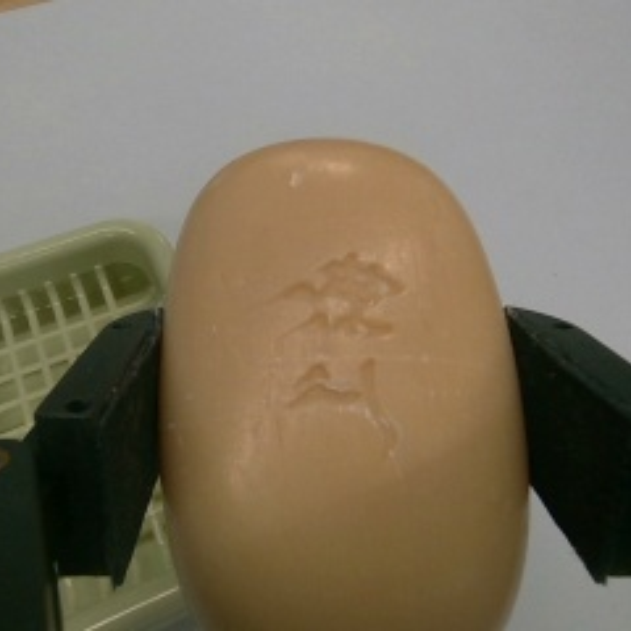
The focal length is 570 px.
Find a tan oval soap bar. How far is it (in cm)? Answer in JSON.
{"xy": [345, 477], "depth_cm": 7.2}
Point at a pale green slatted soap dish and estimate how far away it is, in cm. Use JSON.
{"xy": [9, 316], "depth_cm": 19.2}
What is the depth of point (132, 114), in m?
0.27
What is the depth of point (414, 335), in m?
0.08
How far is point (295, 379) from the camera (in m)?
0.08
